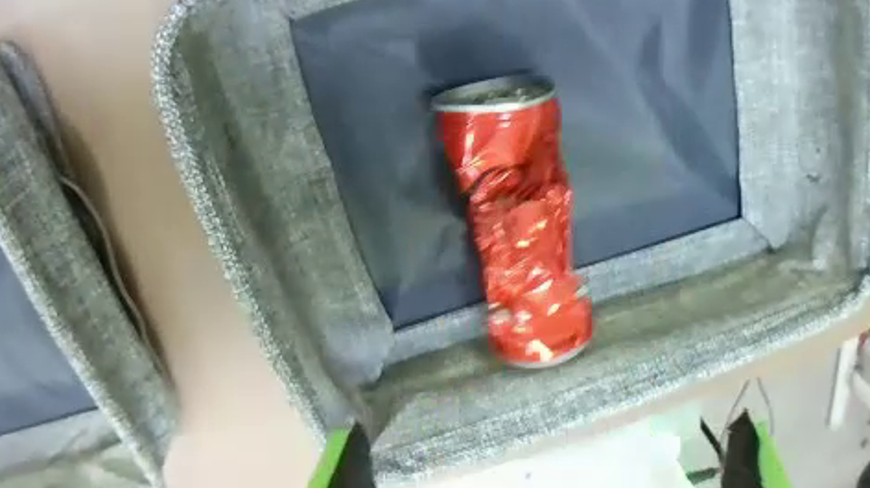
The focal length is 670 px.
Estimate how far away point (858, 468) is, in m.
2.218
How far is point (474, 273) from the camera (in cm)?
33.1
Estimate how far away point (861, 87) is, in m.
0.275
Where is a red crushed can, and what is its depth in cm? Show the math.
Position in the image: (513, 225)
Opposite edges: (489, 81), (558, 361)
Span in the image = √((558 − 489)² + (361 − 81)²) = 288 px
True span ≈ 12.8 cm
Distance from the camera = focal length × true span / span in the image = 670 × 12.8 / 288 = 29.8 cm
